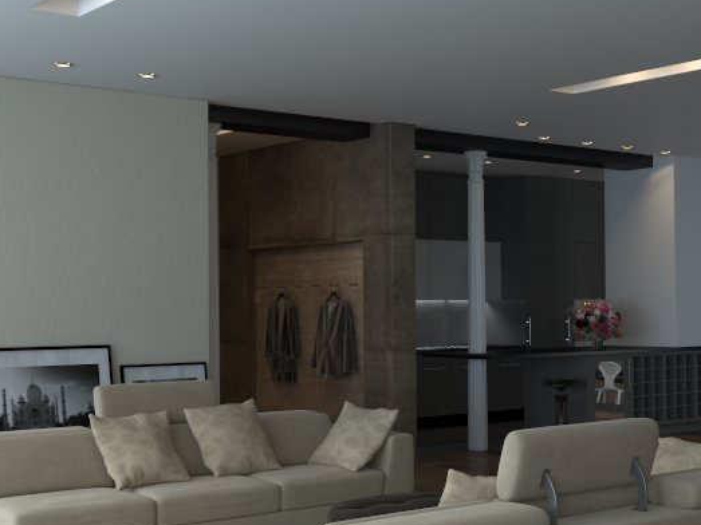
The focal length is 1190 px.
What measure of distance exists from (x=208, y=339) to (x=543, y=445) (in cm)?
521

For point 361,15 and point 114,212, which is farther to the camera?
point 114,212

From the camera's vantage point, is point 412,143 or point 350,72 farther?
point 412,143

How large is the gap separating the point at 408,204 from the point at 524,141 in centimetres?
190

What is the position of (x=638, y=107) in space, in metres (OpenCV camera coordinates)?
(2.34, -1.26, 9.55)

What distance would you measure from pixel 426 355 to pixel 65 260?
14.0 feet

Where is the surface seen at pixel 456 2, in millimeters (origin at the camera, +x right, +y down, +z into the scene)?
(558, -1369, 6250)

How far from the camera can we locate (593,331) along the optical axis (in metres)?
12.2

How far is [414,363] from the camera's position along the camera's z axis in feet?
34.0

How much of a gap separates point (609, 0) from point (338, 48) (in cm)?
187

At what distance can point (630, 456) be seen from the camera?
15.1 feet

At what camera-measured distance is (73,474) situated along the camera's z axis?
6739 mm

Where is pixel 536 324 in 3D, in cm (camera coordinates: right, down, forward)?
(229, 76, 1446)

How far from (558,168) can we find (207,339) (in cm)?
602

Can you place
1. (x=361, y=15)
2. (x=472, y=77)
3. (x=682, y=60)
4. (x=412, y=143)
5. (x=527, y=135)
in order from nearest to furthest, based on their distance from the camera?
(x=361, y=15), (x=682, y=60), (x=472, y=77), (x=412, y=143), (x=527, y=135)

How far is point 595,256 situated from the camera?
15127mm

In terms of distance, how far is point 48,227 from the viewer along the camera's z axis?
27.8 feet

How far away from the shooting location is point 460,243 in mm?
14311

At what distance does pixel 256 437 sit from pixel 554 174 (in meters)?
8.06

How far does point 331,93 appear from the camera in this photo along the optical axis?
893 cm

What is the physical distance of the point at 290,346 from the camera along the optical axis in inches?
456

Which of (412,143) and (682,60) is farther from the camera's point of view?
(412,143)

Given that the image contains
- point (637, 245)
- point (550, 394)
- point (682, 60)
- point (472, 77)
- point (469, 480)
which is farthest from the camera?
point (637, 245)
